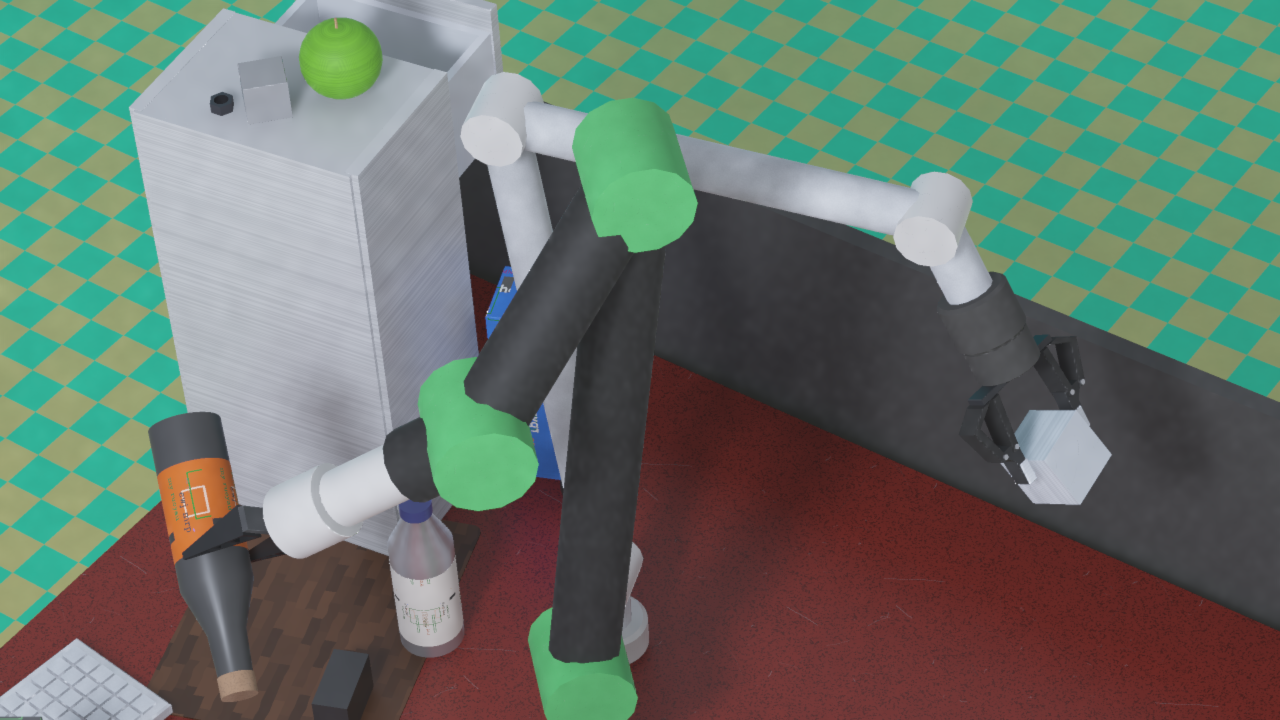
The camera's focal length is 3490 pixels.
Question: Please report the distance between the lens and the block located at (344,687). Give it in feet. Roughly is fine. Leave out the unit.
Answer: 10

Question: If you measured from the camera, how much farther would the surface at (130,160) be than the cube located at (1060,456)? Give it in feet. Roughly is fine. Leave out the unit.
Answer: 7

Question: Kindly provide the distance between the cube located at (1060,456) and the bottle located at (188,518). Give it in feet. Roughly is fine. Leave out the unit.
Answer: 2

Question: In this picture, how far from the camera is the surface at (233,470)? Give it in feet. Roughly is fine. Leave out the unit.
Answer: 11

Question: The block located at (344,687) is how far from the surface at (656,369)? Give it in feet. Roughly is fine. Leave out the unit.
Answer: 2

